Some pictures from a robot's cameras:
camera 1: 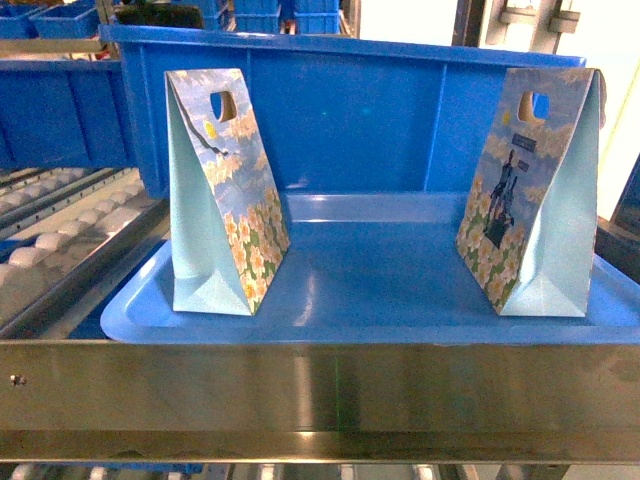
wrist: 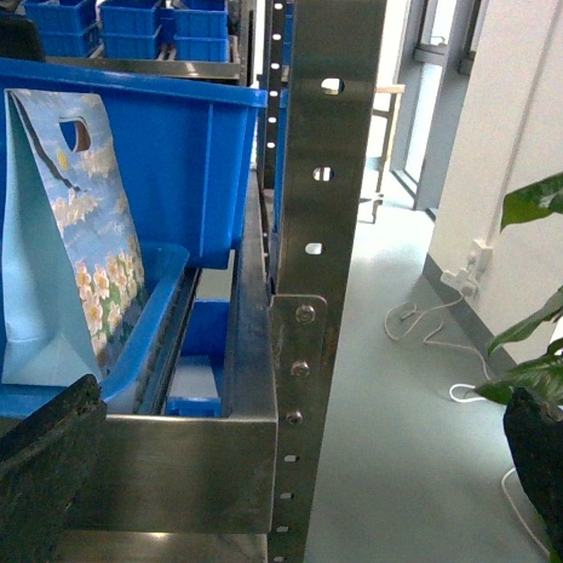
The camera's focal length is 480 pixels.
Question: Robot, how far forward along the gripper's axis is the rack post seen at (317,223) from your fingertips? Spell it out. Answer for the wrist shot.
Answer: Two hundred four millimetres

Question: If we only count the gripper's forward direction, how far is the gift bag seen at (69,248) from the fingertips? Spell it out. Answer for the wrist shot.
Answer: One hundred forty-six millimetres

